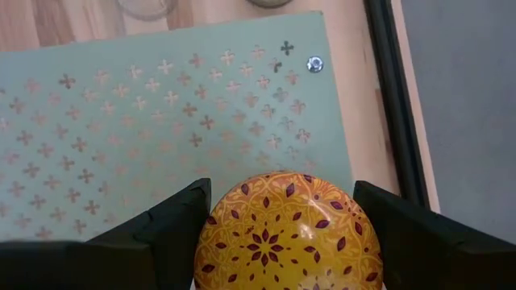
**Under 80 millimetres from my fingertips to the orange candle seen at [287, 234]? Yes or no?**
yes

